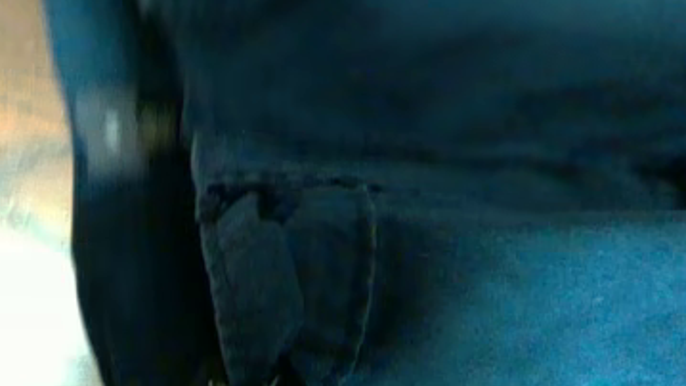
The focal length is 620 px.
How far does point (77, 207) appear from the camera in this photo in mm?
287

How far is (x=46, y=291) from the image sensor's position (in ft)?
0.944

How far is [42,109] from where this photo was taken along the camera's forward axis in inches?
11.17

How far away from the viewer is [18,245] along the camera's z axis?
0.282 meters

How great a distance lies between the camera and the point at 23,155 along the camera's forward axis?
28.1 cm
